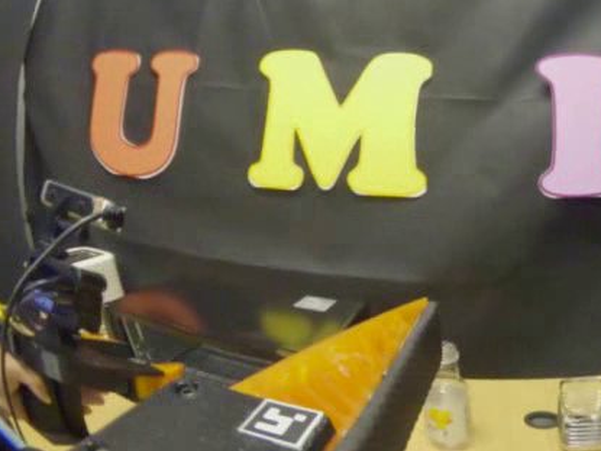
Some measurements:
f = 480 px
[request] Are the camera and the point at [277, 67] separated by more than 42 centimetres?
[reply] yes
[request] Are the camera and the point at [510, 160] separated by more than 200 centimetres?
[reply] no
[request] Are the camera and the point at [456, 195] separated by more than 60 centimetres?
[reply] yes
[request] Are the camera and the point at [458, 316] separated by more than 40 centimetres?
[reply] yes
[request] Are the camera and the point at [222, 155] separated by more than 210 centimetres?
[reply] no
[request] Are the camera and the point at [435, 222] separated by more than 41 centimetres?
[reply] yes
